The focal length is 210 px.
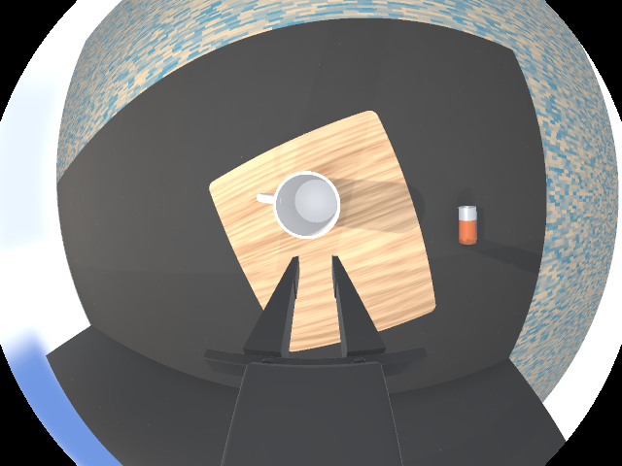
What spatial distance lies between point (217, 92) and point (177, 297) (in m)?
0.466

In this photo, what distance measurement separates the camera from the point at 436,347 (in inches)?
13.69

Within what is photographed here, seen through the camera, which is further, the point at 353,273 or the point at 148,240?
the point at 148,240

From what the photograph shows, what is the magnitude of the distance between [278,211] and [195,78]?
375 millimetres

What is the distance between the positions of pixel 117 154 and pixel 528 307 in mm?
1198

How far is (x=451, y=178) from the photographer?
0.282 metres

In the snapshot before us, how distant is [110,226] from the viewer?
415mm

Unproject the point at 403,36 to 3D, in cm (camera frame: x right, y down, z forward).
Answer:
(17.7, -37.5, 23.3)

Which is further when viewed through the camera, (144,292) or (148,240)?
(144,292)

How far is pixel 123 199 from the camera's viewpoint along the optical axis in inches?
15.15

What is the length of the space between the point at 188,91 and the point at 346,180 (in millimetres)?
384

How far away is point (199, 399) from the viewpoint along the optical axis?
0.401 m

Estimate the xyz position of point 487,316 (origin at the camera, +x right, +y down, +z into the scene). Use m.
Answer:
(0.403, 0.192, 0.318)

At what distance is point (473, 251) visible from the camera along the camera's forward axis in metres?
0.299

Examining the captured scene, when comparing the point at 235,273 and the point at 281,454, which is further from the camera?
the point at 235,273

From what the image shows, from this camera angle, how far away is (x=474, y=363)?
1.134 feet

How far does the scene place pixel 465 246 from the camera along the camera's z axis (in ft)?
0.986
